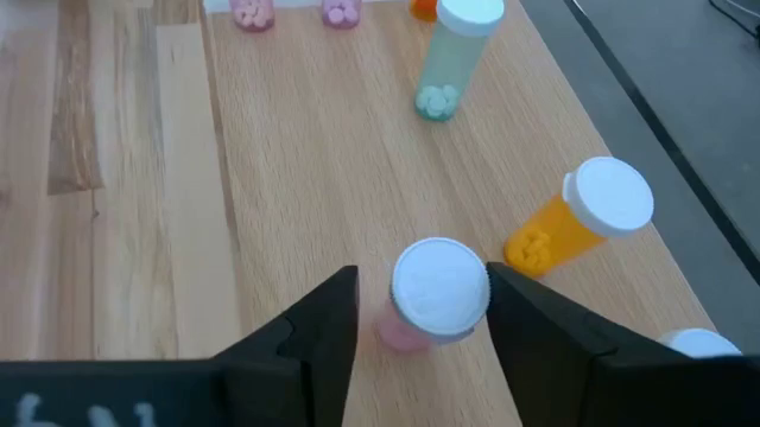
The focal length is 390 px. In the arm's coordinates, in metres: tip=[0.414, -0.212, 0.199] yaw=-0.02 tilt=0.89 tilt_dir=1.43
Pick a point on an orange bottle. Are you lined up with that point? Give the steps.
Orange bottle: at (575, 225)
Spot straight below the gripper: (422, 279)
Gap right in the picture ~ 0.053 m
Gap up in the picture ~ 0.023 m
Picture right, in the arm's axes = (cos(yaw), sin(yaw)) = (cos(-0.02), sin(-0.02)) = (1.000, -0.020)
Picture up, in the arm's axes = (-sin(yaw), cos(yaw)) = (0.020, 1.000)
Move = gap right * picture right + gap up * picture up = 0.053 * (1.000, -0.020) + 0.023 * (0.020, 1.000) = (0.053, 0.022) m
Target = tip + move = (0.414, -0.212) + (0.053, 0.022) = (0.467, -0.190) m
Length of the move = sqrt(0.053**2 + 0.022**2) = 0.057 m
Lined up (within 0.02 m)? 0.057 >= 0.02, so no
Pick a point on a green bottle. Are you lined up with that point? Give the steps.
Green bottle: at (451, 65)
Spot straight below the gripper: (422, 279)
Gap right in the picture ~ 0.019 m
Gap up in the picture ~ 0.102 m
Picture right, in the arm's axes = (cos(yaw), sin(yaw)) = (cos(-0.02), sin(-0.02)) = (1.000, -0.020)
Picture up, in the arm's axes = (-sin(yaw), cos(yaw)) = (0.020, 1.000)
Move = gap right * picture right + gap up * picture up = 0.019 * (1.000, -0.020) + 0.102 * (0.020, 1.000) = (0.021, 0.102) m
Target = tip + move = (0.414, -0.212) + (0.021, 0.102) = (0.435, -0.110) m
Length of the move = sqrt(0.021**2 + 0.102**2) = 0.104 m
Lined up (within 0.02 m)? 0.104 >= 0.02, so no
